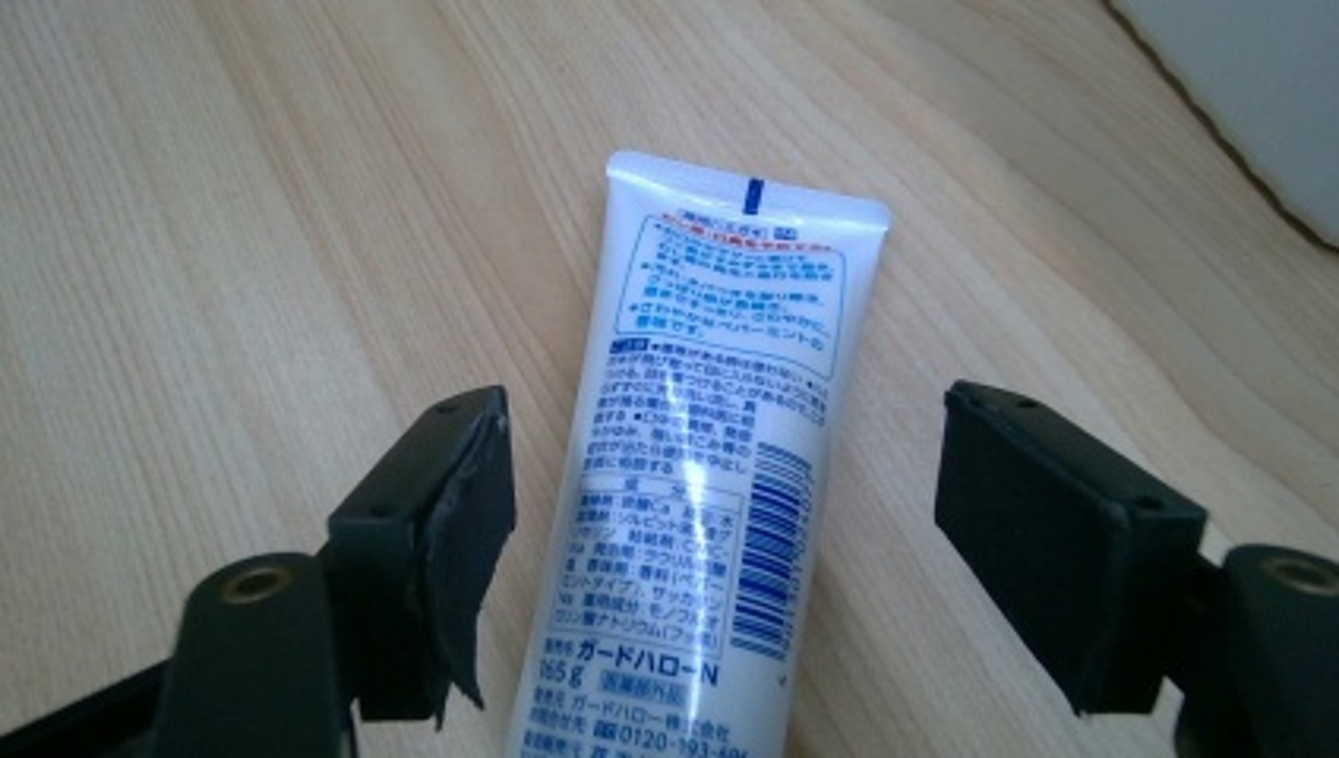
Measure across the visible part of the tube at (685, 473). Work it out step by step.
True size: about 4.2 cm
Edges: (570, 453), (819, 496)
Apparent size = sqrt((819 - 570)^2 + (496 - 453)^2) = 253 px
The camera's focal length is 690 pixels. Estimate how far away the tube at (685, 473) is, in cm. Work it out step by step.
Distance = focal length * true size / apparent size = 690 * 4.2 / 253 = 11.5 cm
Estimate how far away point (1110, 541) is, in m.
0.066
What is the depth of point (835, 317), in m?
0.129
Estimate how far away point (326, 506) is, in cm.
13.4
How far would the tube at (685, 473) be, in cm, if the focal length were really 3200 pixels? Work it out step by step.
Distance = focal length * true size / apparent size = 3200 * 4.2 / 253 = 53.1 cm
